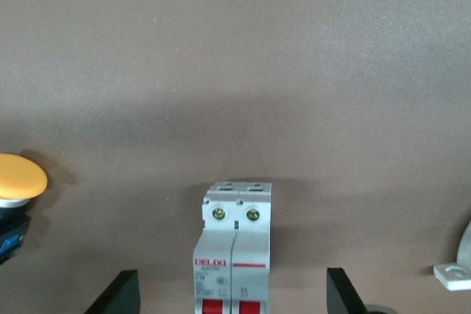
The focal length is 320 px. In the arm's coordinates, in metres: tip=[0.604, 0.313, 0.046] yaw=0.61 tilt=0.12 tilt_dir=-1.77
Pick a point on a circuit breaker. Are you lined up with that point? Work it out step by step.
Circuit breaker: pixel (232, 278)
Where the gripper would land: (232, 274)
Gap right in the picture ≈ 0.002 m
Gap up in the picture ≈ 0.006 m
Picture right, in the arm's axes = (cos(yaw), sin(yaw)) = (cos(0.61), sin(0.61)) = (0.820, 0.573)
Picture up, in the arm's axes = (-sin(yaw), cos(yaw)) = (-0.573, 0.820)
Move = gap right × picture right + gap up × picture up = 0.002 × (0.820, 0.573) + 0.006 × (-0.573, 0.820) = (-0.002, 0.006) m
Goal = tip + move = (0.604, 0.313) + (-0.002, 0.006) = (0.602, 0.319) m
Length of the move = √((-0.002)² + 0.006²) = 0.006 m
Lined up (within 0.02 m)? 0.006 < 0.02, so yes
